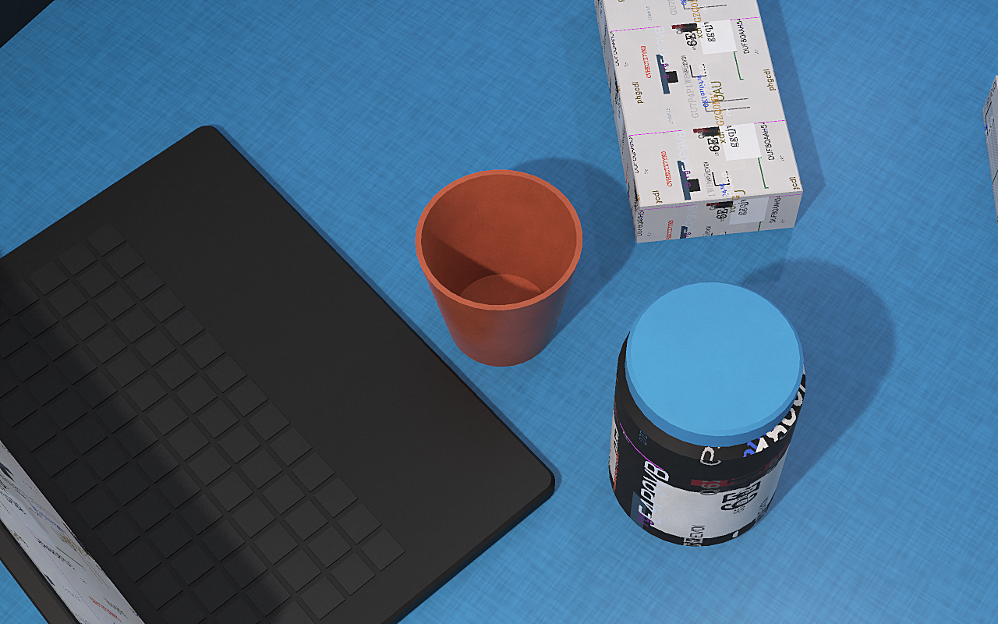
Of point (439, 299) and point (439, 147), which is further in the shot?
point (439, 147)

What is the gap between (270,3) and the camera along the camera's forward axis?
995 mm

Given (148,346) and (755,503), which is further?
(148,346)

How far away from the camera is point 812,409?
2.771 feet

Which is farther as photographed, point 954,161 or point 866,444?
point 954,161

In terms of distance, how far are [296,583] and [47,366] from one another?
18.8 cm

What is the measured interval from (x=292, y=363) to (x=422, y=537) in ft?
0.404

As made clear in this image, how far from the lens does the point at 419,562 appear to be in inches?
31.23

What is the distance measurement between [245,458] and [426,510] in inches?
3.90

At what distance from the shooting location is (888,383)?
85.1 cm

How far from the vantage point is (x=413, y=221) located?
0.910m

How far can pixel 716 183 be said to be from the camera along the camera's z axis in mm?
873

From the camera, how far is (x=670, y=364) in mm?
716

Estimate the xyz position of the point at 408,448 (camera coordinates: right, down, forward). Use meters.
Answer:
(-0.047, 0.070, 0.825)

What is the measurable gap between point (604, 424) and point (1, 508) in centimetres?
32.7

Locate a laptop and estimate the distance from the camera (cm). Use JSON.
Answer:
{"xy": [231, 417], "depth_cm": 83.5}

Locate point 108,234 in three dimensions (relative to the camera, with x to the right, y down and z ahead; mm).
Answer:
(-219, -43, 895)

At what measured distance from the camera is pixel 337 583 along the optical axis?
789 mm
